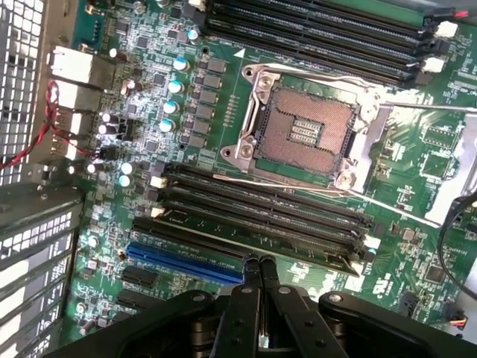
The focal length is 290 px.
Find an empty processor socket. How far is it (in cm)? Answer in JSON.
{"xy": [304, 127], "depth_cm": 19.7}
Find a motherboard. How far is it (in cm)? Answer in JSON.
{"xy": [417, 245], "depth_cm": 20.6}
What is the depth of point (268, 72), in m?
0.193
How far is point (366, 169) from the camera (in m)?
0.186
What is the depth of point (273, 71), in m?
0.190
